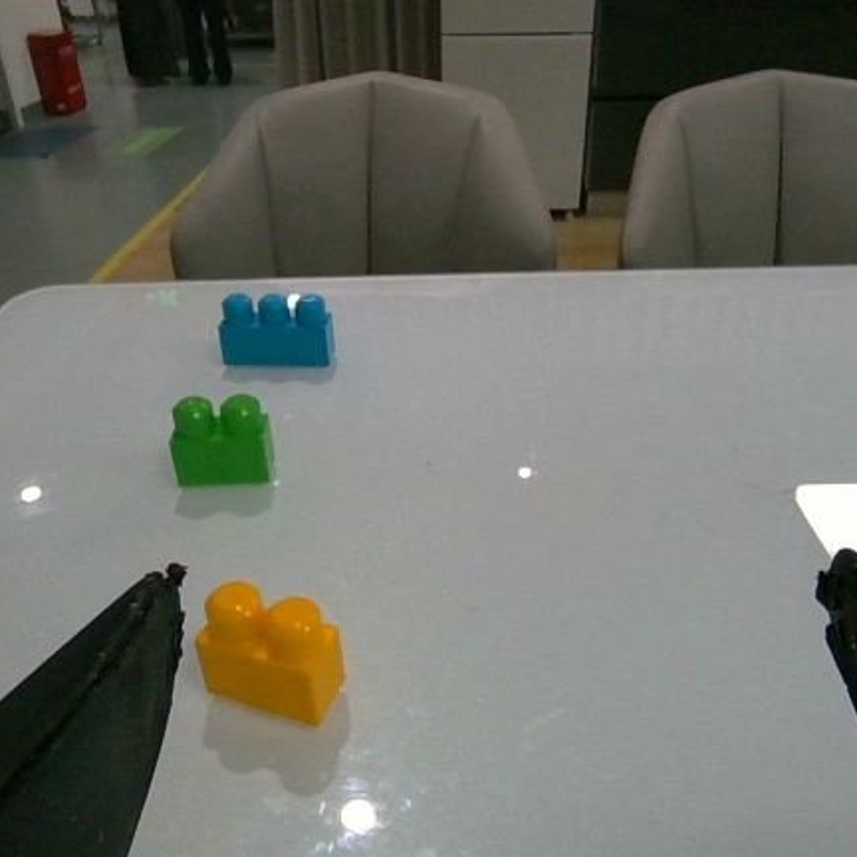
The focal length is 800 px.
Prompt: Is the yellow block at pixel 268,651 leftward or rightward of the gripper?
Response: left

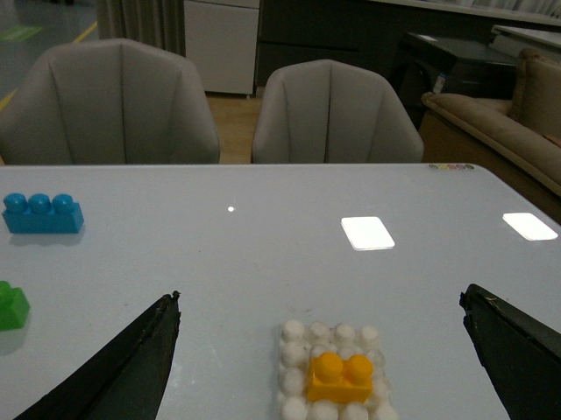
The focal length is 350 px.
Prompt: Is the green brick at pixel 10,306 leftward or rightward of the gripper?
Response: left

